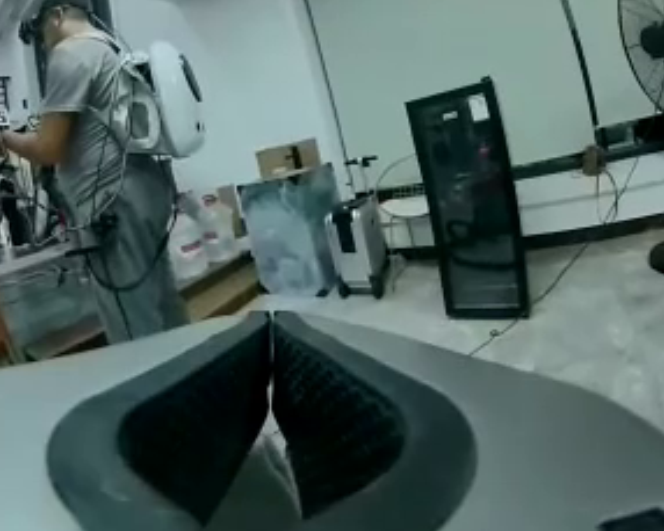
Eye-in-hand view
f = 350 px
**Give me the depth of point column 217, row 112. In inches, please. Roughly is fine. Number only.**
111

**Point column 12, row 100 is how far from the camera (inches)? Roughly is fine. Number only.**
189

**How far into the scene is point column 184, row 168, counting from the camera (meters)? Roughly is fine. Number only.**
3.27

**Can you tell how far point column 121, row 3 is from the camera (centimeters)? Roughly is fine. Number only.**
274

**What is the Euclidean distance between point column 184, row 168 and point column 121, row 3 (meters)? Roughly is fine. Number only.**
2.20

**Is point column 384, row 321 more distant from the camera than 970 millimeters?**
yes

